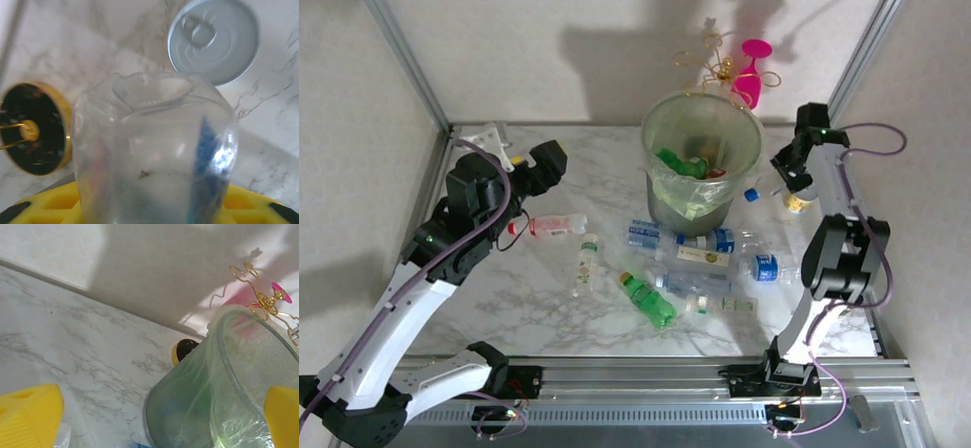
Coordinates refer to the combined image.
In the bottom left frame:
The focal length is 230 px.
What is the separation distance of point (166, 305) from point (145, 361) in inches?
7.77

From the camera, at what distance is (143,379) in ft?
1.910

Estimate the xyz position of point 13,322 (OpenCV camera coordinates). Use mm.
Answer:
(-288, -29, 489)

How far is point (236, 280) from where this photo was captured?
2.067 feet

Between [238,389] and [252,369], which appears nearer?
[238,389]

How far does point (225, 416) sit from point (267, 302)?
0.320m

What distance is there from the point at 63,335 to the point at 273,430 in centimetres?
51.1

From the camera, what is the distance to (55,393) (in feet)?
0.305

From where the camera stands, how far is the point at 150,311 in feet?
2.377

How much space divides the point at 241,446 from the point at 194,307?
0.479 meters

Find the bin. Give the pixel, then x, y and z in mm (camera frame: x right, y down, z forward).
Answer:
[238, 403], at (119, 90, 298)

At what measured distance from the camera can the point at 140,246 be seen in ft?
1.771

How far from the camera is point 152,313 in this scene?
2.391 feet

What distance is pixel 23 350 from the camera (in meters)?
0.469

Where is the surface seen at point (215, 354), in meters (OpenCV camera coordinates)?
(0.099, 0.027, 0.339)

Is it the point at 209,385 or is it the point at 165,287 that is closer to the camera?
the point at 209,385

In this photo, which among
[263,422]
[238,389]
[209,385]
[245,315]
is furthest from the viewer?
[245,315]

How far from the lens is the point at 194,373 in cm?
39.5
